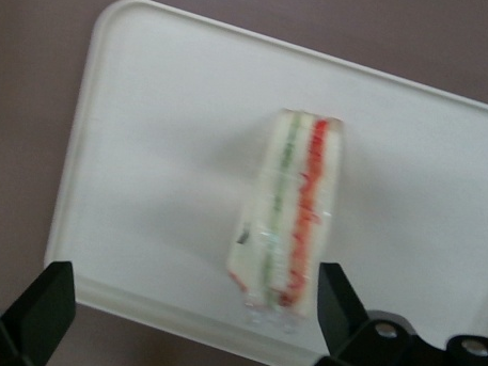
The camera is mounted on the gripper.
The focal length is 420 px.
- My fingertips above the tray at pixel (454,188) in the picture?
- no
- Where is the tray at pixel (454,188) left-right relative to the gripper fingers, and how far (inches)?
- right by 7.4in
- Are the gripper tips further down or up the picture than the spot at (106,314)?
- up
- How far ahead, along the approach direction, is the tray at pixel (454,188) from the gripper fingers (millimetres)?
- 159mm
